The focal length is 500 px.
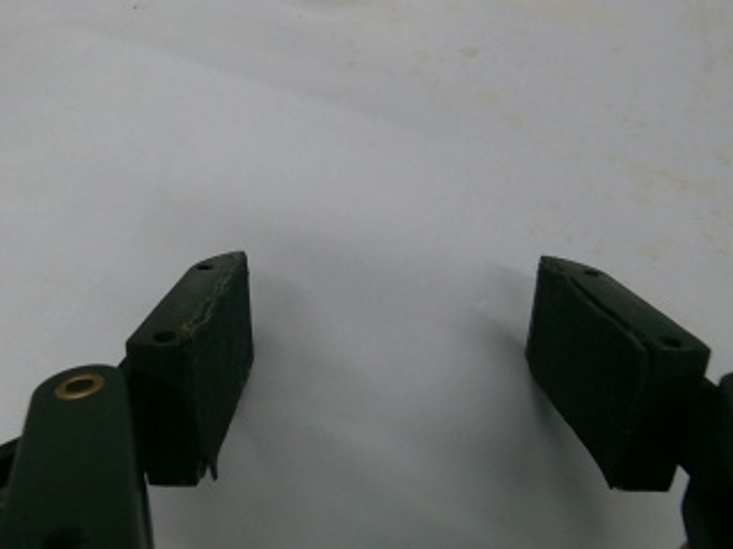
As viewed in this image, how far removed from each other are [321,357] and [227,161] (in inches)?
2.38

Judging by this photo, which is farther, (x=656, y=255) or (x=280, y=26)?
(x=280, y=26)

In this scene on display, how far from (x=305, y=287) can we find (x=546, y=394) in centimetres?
5.5

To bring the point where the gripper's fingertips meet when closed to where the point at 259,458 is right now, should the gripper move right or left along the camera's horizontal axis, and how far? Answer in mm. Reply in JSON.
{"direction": "left", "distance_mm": 25}

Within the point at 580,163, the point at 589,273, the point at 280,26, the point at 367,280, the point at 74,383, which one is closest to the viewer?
the point at 74,383

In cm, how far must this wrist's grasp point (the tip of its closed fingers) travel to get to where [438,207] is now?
3.0

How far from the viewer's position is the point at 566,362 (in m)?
0.08

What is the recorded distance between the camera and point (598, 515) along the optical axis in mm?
93

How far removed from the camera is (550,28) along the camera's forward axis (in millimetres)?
165

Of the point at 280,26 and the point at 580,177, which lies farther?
the point at 280,26

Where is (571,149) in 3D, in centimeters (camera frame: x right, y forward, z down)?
(5.6, 13.9, -3.4)

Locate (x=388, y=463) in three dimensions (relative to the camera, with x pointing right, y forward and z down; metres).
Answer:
(0.004, 0.096, 0.036)

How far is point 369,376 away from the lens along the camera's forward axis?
10.4 cm

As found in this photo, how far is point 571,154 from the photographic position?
138 mm

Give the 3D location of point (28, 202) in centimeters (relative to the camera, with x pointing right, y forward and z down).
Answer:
(-8.5, 12.1, -1.8)

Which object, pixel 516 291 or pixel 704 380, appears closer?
pixel 704 380

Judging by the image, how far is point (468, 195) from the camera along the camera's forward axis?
129 millimetres

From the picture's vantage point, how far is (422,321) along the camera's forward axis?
0.11m

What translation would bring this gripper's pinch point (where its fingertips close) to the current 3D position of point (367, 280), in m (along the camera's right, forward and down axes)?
(-0.005, 0.003, -0.005)

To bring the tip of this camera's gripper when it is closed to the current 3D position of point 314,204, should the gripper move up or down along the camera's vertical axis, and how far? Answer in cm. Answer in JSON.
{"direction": "up", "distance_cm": 2.4}

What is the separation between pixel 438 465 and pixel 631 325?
4.6cm

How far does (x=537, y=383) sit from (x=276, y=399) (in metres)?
0.05

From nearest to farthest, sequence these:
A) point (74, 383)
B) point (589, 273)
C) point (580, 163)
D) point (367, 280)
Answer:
point (74, 383) < point (589, 273) < point (367, 280) < point (580, 163)

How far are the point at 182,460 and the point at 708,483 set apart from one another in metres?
0.07

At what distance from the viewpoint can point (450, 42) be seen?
0.16 meters

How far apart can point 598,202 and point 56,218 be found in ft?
0.45

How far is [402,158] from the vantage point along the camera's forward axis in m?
0.13
